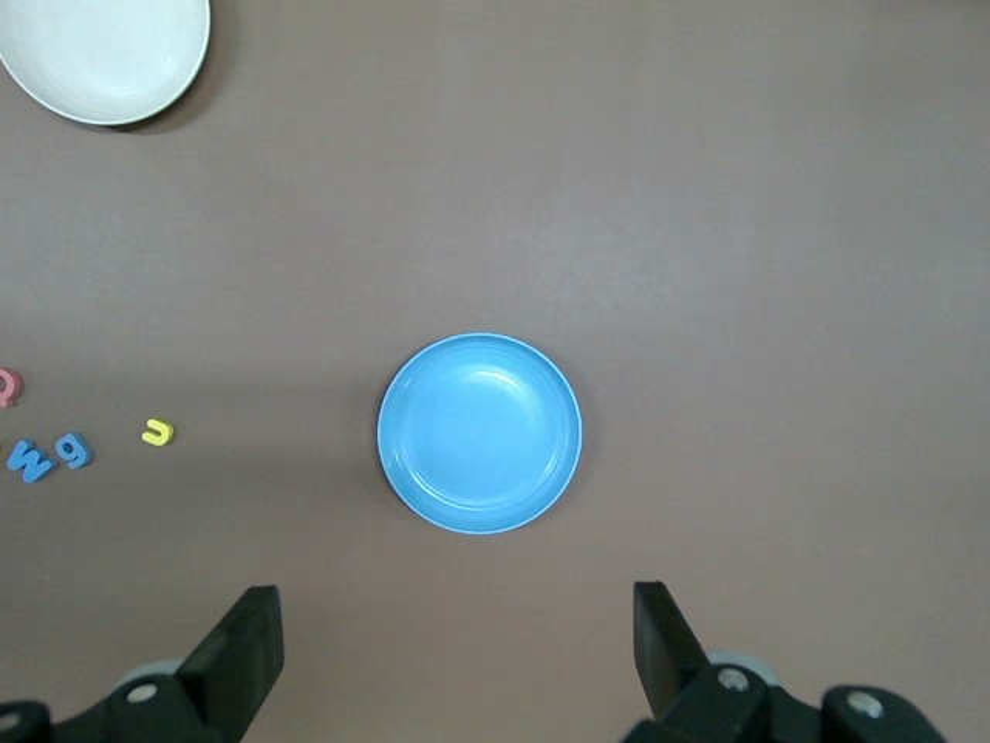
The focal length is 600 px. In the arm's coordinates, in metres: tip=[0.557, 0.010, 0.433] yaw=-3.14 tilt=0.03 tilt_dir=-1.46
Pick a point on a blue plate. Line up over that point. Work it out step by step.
Blue plate: pixel (480, 421)
Going straight down, the gripper lands at: (485, 397)
Offset right in the image ≈ -0.005 m
Offset up in the image ≈ -0.024 m
Image right, in the arm's axes = (cos(yaw), sin(yaw)) = (cos(-3.14), sin(-3.14)) = (-1.000, -0.002)
Image up, in the arm's axes = (-sin(yaw), cos(yaw)) = (0.002, -1.000)
Move = offset right × image right + offset up × image up = -0.005 × (-1.000, -0.002) + (-0.024) × (0.002, -1.000) = (0.005, 0.024) m
Goal = tip + move = (0.557, 0.010) + (0.005, 0.024) = (0.562, 0.034) m
Length of the move = √(0.005² + 0.024²) = 0.025 m
Lined up before moving (within 0.02 m)? 0.025 ≥ 0.02, so no
